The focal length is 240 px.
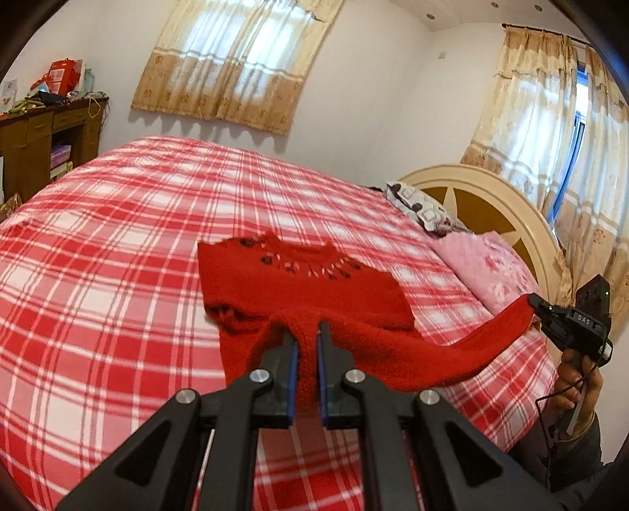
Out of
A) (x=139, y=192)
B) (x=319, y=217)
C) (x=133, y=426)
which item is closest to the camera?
(x=133, y=426)

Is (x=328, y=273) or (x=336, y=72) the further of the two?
(x=336, y=72)

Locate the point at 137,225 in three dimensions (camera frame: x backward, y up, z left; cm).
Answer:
(-36.4, 7.9, 31.8)

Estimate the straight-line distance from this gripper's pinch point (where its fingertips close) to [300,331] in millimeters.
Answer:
35

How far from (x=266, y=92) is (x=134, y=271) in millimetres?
1991

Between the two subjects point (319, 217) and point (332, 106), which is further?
point (332, 106)

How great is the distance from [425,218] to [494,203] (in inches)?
18.91

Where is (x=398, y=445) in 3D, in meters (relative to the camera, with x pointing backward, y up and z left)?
(-0.042, -0.042, -0.022)

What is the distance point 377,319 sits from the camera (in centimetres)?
39.1

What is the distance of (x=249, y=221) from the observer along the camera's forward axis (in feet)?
1.74

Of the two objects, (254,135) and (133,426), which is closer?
(133,426)

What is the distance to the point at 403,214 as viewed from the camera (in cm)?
122.0

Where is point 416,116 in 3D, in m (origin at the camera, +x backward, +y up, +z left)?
(-1.684, 1.365, -0.990)

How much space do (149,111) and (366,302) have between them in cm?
229.3

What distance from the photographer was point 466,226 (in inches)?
48.23

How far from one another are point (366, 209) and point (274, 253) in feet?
2.35

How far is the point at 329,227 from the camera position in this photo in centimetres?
67.2

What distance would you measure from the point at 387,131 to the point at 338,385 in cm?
258.2

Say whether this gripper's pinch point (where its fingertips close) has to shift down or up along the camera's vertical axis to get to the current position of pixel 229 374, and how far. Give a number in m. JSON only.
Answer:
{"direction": "down", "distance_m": 0.080}

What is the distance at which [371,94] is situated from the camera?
181.8 cm

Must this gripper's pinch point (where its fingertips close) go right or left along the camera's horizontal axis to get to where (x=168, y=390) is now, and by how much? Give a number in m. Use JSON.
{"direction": "left", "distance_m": 0.139}

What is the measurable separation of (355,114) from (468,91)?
1115mm

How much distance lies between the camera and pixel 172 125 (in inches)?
62.58

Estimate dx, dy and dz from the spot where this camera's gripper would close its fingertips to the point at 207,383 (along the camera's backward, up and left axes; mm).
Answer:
(-86, -87, 104)

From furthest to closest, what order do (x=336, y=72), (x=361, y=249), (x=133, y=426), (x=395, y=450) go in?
(x=336, y=72), (x=361, y=249), (x=133, y=426), (x=395, y=450)

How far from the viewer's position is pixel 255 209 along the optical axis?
0.60 metres

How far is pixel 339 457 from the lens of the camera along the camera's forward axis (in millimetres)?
192
